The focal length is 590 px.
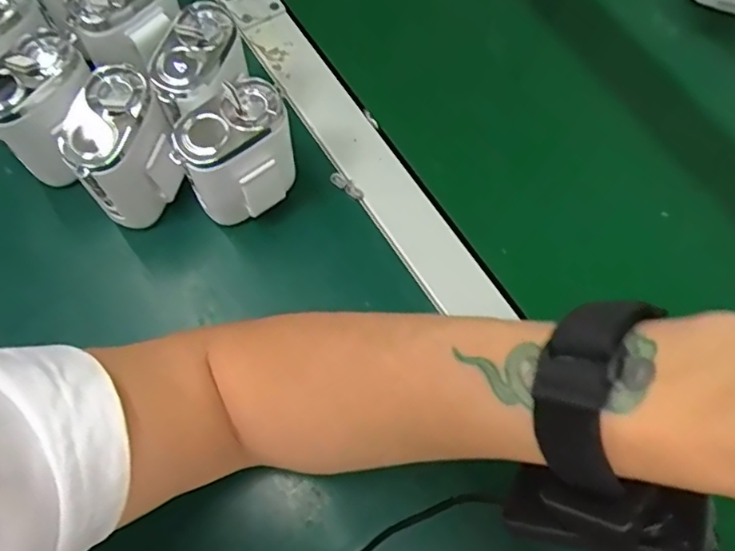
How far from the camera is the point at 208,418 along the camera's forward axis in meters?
0.269

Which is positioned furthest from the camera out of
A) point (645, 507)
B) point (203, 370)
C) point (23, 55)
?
point (23, 55)

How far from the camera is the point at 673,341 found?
7.20 inches

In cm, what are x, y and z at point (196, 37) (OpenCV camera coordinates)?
(-10.0, -13.9, 34.6)

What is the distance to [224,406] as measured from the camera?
27.2cm

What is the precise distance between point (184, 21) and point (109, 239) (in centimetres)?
15.3

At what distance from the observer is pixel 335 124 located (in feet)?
1.405

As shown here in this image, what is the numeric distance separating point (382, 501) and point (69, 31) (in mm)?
334

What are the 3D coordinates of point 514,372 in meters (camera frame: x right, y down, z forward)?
(0.051, 0.033, 0.204)

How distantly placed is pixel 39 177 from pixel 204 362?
0.674 ft

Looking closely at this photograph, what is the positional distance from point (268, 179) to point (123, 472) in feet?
0.646

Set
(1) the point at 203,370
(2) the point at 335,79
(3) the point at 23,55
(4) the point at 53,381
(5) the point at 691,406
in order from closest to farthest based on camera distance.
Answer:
(5) the point at 691,406, (4) the point at 53,381, (1) the point at 203,370, (3) the point at 23,55, (2) the point at 335,79

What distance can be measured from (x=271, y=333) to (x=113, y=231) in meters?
0.179

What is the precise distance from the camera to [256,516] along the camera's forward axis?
33.5 cm

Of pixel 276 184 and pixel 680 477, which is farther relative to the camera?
pixel 276 184

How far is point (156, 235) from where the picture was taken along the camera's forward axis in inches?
16.02

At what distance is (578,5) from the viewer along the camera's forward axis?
494 mm

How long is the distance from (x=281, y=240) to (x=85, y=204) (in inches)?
5.35

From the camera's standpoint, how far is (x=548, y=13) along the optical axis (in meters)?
0.501

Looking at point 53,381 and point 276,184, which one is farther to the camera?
point 276,184

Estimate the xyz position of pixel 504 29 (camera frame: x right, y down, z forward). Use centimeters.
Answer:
(11.6, -20.8, 50.0)

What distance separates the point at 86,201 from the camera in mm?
408

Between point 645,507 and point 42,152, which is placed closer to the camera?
point 645,507
